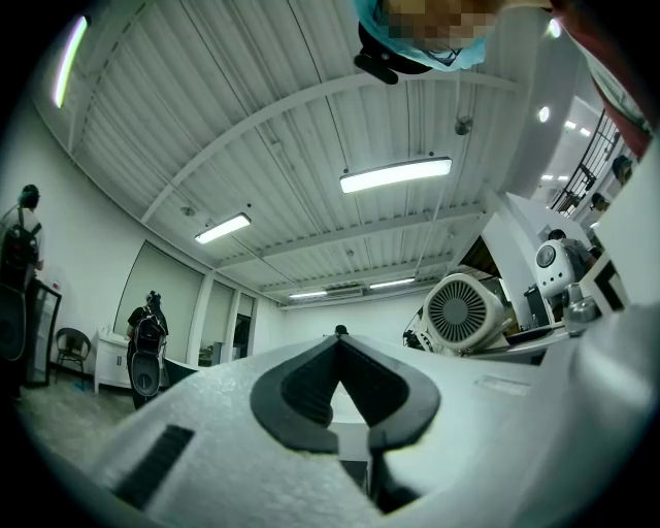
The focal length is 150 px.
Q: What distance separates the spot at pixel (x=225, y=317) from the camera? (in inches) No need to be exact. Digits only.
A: 141
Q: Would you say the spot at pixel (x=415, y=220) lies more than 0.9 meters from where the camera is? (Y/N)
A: Y
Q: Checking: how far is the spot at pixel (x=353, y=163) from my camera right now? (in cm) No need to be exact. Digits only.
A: 160
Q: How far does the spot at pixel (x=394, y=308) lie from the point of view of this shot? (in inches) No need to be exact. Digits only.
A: 180
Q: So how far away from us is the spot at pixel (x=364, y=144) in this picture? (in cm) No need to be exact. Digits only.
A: 142
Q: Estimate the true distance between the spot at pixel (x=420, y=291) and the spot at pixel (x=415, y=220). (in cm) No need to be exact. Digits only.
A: 316
